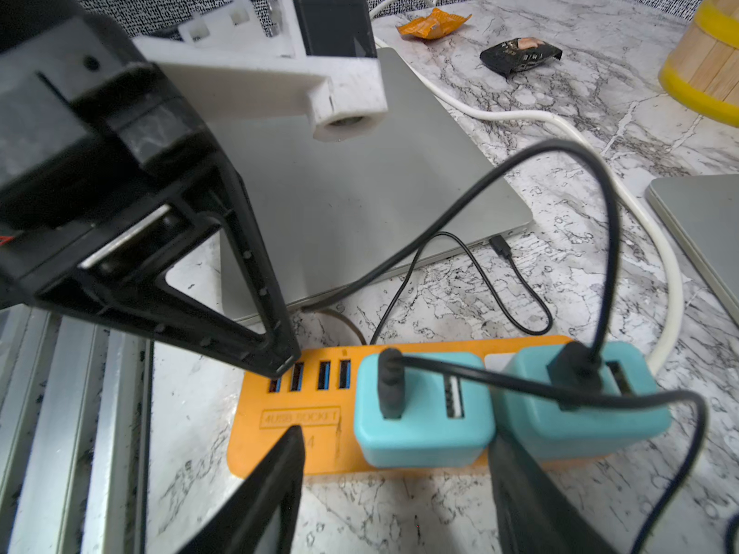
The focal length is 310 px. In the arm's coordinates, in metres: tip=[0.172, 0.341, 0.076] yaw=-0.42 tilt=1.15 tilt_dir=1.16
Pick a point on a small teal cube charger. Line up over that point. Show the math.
Small teal cube charger: pixel (428, 439)
Where the gripper would land: (400, 446)
Error right in the picture ≈ 0.008 m
Error up in the picture ≈ 0.000 m
Picture right, in the arm's axes = (cos(yaw), sin(yaw)) = (cos(-0.42), sin(-0.42)) = (0.913, -0.408)
Picture up, in the arm's axes = (-sin(yaw), cos(yaw)) = (0.408, 0.913)
Move = error right × picture right + error up × picture up = 0.008 × (0.913, -0.408) + 0.000 × (0.408, 0.913) = (0.007, -0.003) m
Target = tip + move = (0.172, 0.341) + (0.007, -0.003) = (0.179, 0.338) m
Length of the move = √(0.007² + (-0.003)²) = 0.008 m
Lined up already (within 0.02 m)? 0.008 < 0.02, so yes
